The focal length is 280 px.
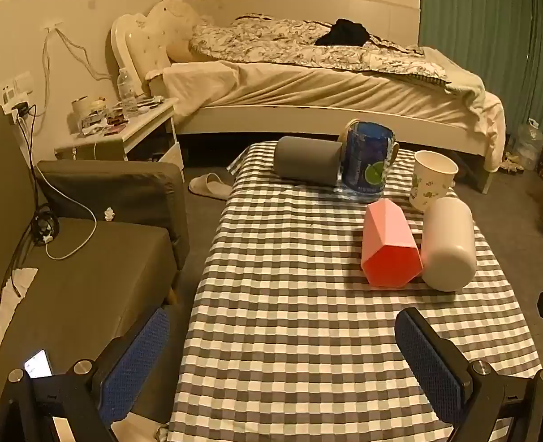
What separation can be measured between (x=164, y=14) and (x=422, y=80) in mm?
1588

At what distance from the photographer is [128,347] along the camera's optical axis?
0.07 meters

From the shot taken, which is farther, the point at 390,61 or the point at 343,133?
the point at 390,61

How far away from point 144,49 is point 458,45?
2875mm

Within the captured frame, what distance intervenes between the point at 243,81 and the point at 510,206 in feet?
5.64

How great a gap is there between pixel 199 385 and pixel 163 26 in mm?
1854

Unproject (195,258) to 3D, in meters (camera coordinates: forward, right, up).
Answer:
(0.992, -0.282, -0.136)

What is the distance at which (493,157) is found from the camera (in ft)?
3.72

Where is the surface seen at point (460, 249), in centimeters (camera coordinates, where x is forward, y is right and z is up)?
(23.2, 19.1, -2.7)

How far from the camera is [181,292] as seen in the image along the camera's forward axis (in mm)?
865

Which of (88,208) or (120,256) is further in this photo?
(88,208)

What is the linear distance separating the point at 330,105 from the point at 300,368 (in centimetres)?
121.7

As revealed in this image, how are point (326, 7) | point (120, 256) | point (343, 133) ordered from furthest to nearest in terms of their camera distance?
point (326, 7)
point (120, 256)
point (343, 133)

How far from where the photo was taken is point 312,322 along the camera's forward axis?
0.25m

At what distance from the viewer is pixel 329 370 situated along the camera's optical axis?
0.21 meters

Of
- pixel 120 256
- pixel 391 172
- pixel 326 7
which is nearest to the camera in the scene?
pixel 391 172

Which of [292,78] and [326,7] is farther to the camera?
[326,7]

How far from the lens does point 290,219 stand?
0.37 m

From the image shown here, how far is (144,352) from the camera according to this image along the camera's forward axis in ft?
0.27

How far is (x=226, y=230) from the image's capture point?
356mm

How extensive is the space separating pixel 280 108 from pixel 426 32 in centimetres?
216.2

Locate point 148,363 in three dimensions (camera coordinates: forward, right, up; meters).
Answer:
(0.084, -0.045, -0.051)

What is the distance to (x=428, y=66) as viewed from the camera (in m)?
1.02
